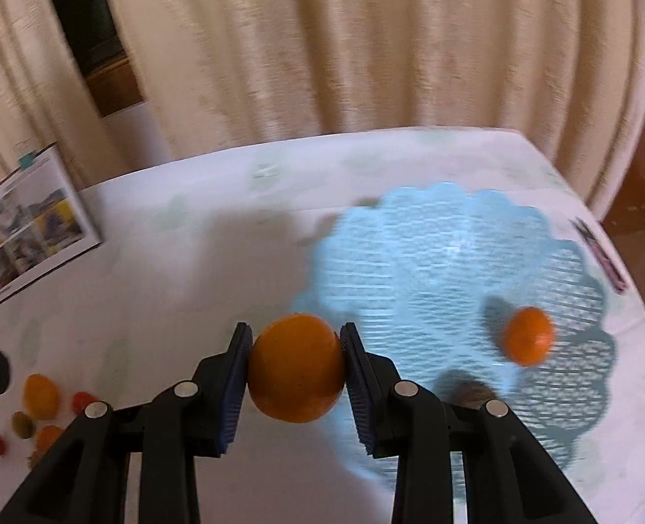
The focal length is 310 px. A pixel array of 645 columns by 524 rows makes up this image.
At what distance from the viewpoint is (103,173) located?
0.543 meters

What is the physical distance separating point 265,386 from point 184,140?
573 mm

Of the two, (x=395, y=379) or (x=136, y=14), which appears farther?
(x=136, y=14)

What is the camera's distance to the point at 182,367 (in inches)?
8.13

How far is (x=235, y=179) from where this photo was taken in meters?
0.344

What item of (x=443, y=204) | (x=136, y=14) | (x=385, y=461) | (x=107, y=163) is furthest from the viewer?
(x=107, y=163)

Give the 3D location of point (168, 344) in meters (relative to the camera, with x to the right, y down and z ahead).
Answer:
(-0.123, 0.068, 0.220)

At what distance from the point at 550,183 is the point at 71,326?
22.68 inches

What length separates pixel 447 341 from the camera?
19.8cm

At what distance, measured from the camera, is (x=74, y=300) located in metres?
0.256

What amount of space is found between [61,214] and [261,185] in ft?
0.841

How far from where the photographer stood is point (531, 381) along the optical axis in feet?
0.534

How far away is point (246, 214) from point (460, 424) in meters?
0.277

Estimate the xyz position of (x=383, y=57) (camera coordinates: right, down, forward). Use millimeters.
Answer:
(130, -395, 494)

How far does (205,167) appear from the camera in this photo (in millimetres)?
349

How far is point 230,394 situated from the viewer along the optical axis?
3.15 inches

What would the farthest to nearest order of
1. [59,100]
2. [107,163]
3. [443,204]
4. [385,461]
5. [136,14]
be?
[107,163] > [59,100] > [136,14] > [443,204] > [385,461]

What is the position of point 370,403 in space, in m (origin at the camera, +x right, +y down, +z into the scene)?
(0.014, 0.038, 0.077)

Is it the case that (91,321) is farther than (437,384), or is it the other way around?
(91,321)

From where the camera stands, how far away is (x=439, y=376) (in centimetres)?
18.4

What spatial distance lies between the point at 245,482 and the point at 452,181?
334 mm

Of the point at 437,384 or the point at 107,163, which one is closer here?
the point at 437,384

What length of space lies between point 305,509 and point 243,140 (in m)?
0.622
